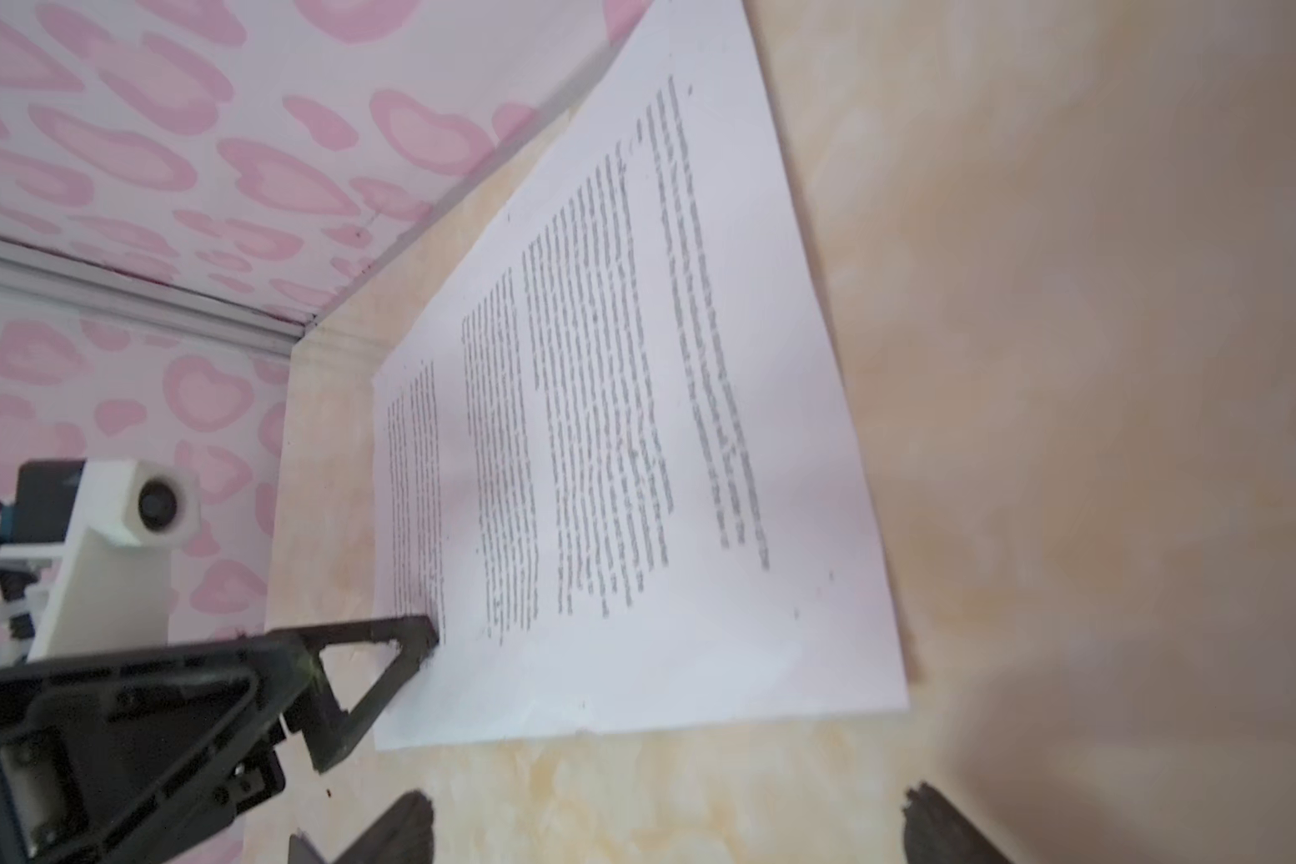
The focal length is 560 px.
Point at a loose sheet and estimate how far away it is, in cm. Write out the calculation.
Position in the image: (648, 433)
Opposite edges: (597, 82), (641, 730)
Span in pixels = √((641 - 597)² + (730 - 82)²) = 649 px
Actual span ≈ 21.1 cm
Depth = focal length × actual span / span in pixels = 560 × 21.1 / 649 = 18.2 cm
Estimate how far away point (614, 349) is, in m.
0.185
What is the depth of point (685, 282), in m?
0.164
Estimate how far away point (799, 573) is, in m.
0.130
